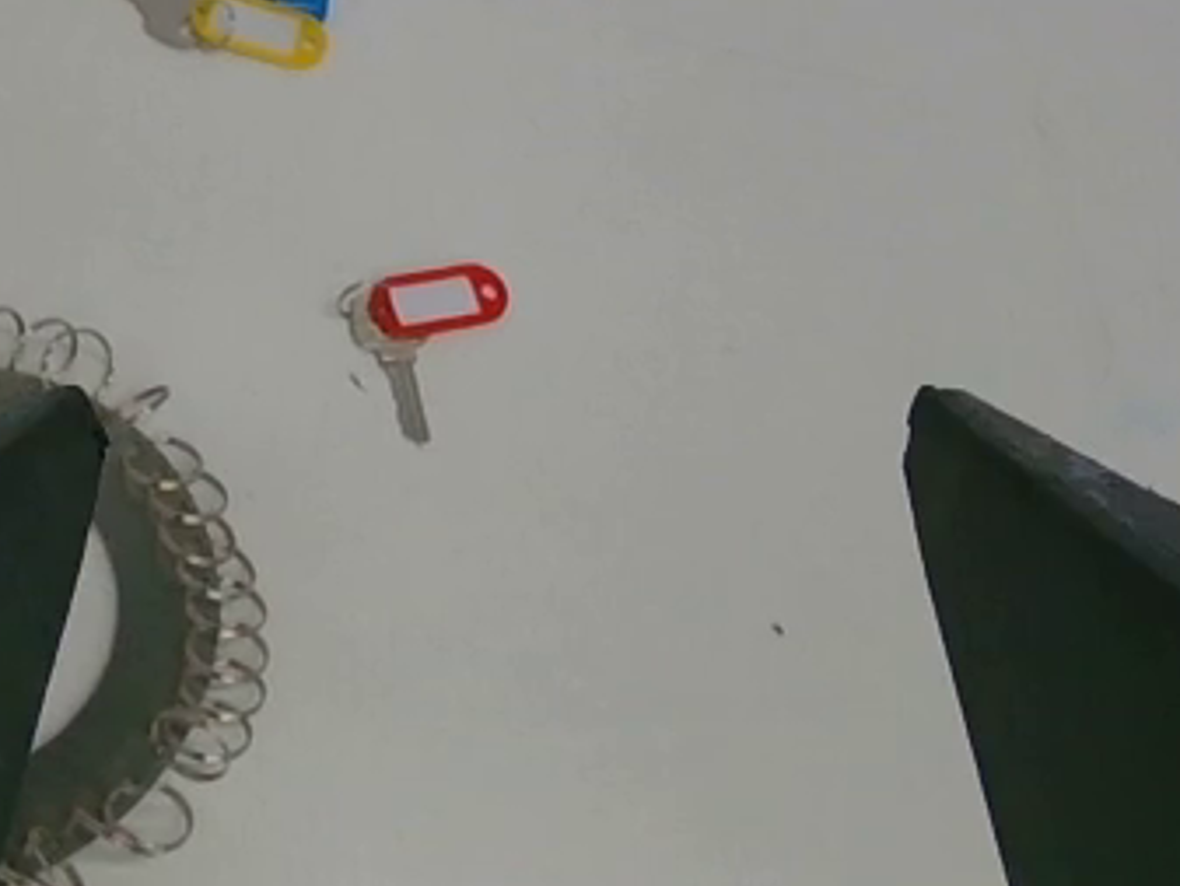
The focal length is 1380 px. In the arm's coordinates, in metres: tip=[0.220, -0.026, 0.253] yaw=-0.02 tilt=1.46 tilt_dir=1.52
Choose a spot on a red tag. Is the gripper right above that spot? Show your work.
Red tag: pixel (428, 313)
Where the gripper would land: (207, 823)
Error right in the picture ≈ 0.052 m
Error up in the picture ≈ 0.159 m
Picture right, in the arm's axes = (cos(yaw), sin(yaw)) = (cos(-0.02), sin(-0.02)) = (1.000, -0.020)
Picture up, in the arm's axes = (-sin(yaw), cos(yaw)) = (0.020, 1.000)
Move = error right × picture right + error up × picture up = 0.052 × (1.000, -0.020) + 0.159 × (0.020, 1.000) = (0.055, 0.158) m
Target = tip + move = (0.220, -0.026) + (0.055, 0.158) = (0.275, 0.132) m
Distance to move = √(0.055² + 0.158²) = 0.167 m
Lined up (within 0.02 m)? 0.167 ≥ 0.02, so no
